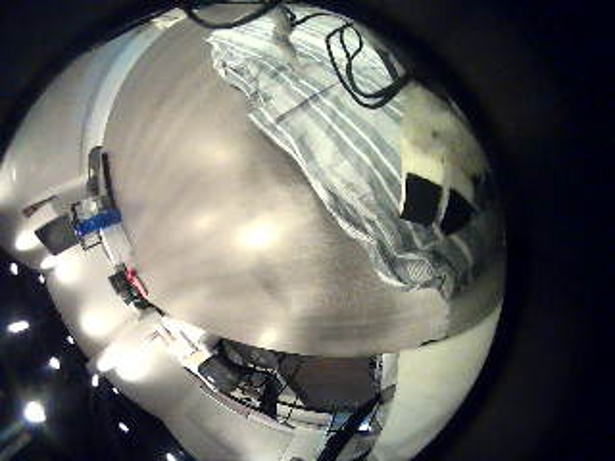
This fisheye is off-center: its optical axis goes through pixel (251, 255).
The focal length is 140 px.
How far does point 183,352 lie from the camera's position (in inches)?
78.85

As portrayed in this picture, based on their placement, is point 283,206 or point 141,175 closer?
point 283,206

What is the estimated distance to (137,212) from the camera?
0.392 metres

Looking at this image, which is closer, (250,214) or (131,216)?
(250,214)

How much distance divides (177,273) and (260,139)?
386mm

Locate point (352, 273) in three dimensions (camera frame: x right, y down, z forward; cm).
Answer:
(12.9, 2.3, 15.6)

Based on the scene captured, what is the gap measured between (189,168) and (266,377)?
1.686 meters

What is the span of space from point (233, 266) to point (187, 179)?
17.9 centimetres

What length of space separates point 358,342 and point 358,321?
0.058 metres

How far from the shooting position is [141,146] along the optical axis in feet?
0.847

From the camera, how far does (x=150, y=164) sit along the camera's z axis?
26.3 centimetres

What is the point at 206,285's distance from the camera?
333 millimetres

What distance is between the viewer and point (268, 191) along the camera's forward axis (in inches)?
6.67

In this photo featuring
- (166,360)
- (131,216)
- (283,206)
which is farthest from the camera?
(166,360)

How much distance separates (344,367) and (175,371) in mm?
3927

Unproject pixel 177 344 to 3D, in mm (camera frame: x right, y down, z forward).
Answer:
(-1301, 1609, 2158)

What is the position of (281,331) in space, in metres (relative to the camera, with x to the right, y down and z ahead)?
(0.064, 0.155, 0.270)

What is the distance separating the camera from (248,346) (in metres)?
1.086

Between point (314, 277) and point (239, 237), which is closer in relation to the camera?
point (314, 277)

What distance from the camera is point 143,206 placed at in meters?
0.355

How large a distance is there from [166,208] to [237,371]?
144.1 centimetres

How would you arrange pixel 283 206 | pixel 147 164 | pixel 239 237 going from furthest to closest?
pixel 147 164 → pixel 239 237 → pixel 283 206

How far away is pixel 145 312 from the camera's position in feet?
12.276
